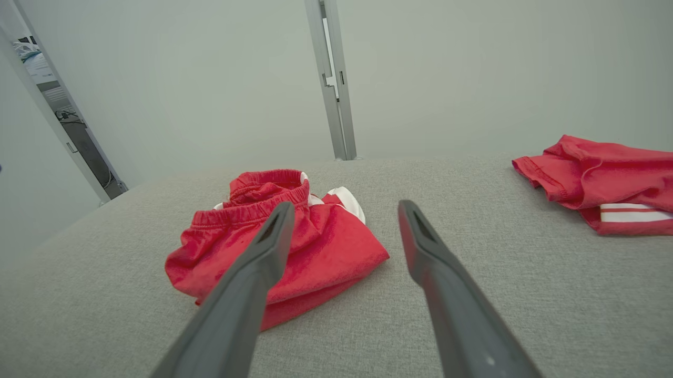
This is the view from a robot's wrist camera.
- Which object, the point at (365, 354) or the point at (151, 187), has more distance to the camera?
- the point at (151, 187)
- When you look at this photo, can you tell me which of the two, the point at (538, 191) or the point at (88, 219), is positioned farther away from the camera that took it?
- the point at (88, 219)
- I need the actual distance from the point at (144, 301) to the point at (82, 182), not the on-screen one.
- about 88.9 cm
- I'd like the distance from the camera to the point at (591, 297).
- about 19.5 cm
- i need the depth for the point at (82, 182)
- about 85.7 cm
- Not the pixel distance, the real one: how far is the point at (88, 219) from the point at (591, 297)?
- about 76.2 cm
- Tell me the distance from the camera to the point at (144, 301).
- about 27.6 cm
